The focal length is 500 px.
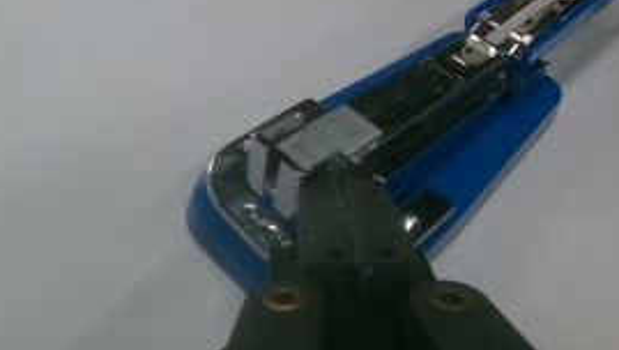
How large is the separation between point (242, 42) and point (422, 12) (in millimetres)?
84

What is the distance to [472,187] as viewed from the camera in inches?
5.67

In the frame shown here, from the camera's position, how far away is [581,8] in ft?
0.586

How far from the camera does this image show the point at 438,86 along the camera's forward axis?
13.9 cm

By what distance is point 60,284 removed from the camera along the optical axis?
117 mm

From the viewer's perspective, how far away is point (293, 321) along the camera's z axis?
6.4cm

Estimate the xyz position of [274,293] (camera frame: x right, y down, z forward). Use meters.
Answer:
(-0.005, 0.017, 0.070)

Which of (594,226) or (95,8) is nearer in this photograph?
(594,226)

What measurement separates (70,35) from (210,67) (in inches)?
2.08

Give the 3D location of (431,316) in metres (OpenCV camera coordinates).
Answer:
(0.016, 0.019, 0.066)

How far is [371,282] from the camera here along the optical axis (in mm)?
74

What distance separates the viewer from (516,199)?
0.157m

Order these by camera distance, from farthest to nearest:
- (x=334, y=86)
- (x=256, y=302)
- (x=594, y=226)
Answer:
(x=334, y=86), (x=594, y=226), (x=256, y=302)

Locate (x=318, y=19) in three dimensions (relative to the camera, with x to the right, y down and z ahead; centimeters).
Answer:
(0.4, -6.4, 20.7)

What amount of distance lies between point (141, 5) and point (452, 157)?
0.134 meters

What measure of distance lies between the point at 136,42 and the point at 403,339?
15.1 cm

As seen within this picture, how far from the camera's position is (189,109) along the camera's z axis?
162 mm

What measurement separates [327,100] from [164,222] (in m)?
0.063

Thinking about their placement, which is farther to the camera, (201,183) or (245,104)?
(245,104)

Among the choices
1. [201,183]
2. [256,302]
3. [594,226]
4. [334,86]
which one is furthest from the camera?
[334,86]

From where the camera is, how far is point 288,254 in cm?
8.9

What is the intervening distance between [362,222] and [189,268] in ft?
0.191

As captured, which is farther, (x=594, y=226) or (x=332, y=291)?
(x=594, y=226)
